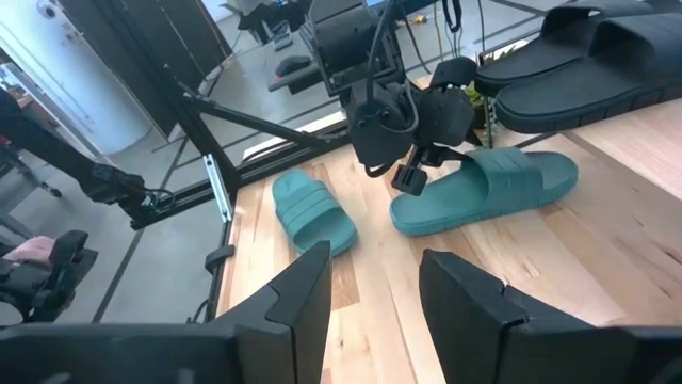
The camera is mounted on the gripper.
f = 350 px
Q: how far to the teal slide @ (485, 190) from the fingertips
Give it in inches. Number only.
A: 16.3
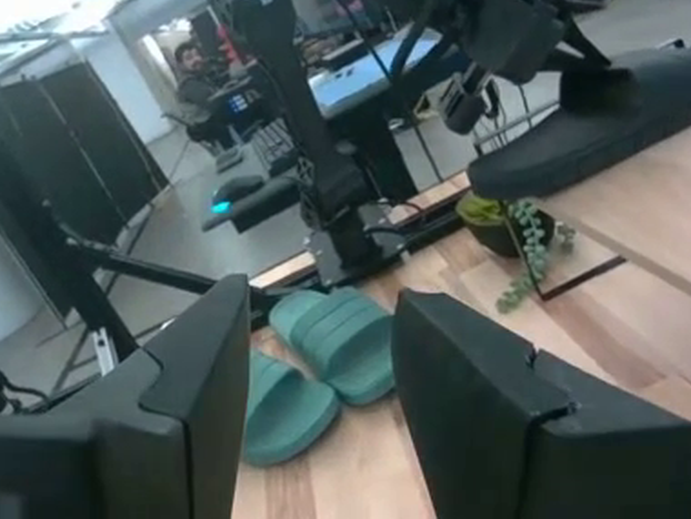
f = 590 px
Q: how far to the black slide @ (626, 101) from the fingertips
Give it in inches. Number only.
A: 17.6
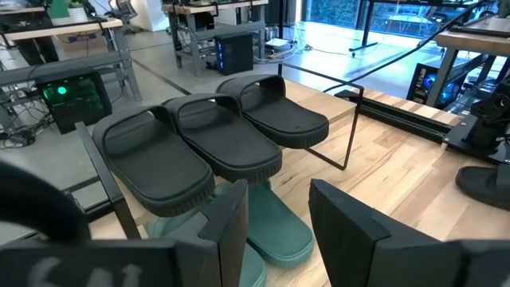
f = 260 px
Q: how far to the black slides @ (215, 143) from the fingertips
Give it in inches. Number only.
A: 8.4
